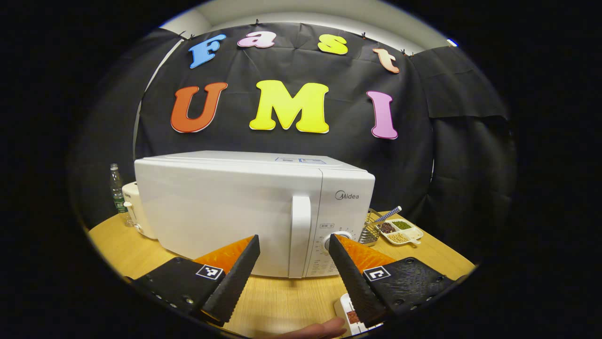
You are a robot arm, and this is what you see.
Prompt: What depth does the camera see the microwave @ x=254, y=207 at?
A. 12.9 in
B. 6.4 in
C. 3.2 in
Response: B.

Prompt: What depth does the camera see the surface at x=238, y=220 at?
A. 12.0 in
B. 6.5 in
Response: B.

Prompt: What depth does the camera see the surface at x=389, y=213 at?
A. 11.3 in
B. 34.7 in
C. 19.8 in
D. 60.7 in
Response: A.

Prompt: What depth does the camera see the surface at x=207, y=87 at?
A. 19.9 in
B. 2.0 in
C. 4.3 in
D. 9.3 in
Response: A.

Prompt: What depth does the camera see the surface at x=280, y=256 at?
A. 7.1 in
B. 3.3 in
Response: A.

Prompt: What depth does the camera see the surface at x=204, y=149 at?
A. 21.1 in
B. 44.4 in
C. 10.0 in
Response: A.

